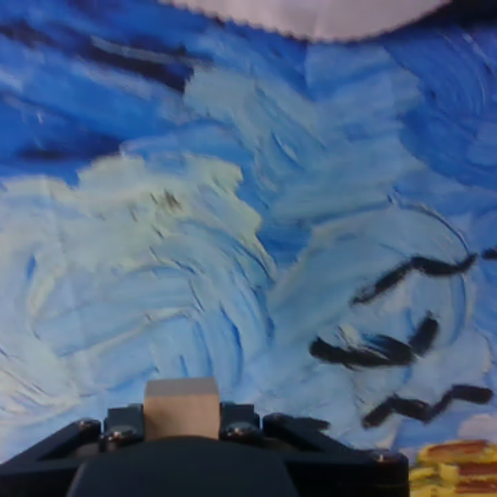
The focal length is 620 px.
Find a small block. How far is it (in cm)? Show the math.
Pixel: (182, 407)
Edge pixels: (143, 410), (219, 408)
Apparent span = √((219 − 143)² + (410 − 408)²) = 76 px
Physical span ≈ 1.7 cm
Depth = focal length × physical span ÷ apparent span = 620 × 1.7 ÷ 76 = 13.9 cm
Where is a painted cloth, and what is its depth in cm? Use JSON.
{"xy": [64, 290], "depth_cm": 33.9}
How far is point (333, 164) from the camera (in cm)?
33.5
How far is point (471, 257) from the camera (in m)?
0.34
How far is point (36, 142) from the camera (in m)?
0.33
